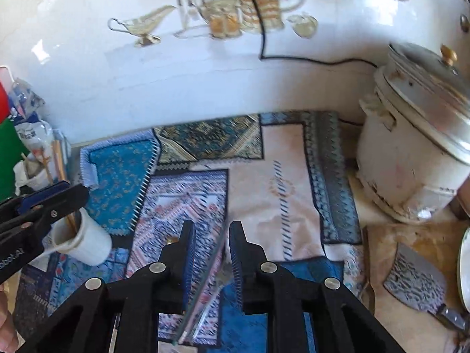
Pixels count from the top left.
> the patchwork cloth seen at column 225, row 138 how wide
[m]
It's about 0.085 m across.
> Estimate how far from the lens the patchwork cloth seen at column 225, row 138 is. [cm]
I'd say 46.1 cm.
